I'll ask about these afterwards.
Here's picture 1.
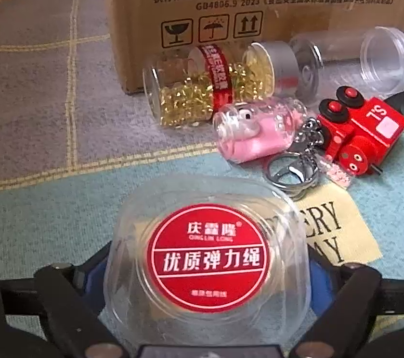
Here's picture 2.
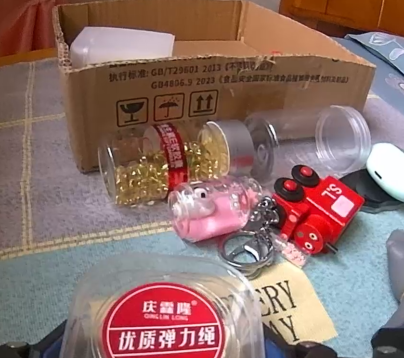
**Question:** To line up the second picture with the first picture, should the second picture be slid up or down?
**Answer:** up

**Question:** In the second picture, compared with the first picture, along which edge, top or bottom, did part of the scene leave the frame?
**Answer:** bottom

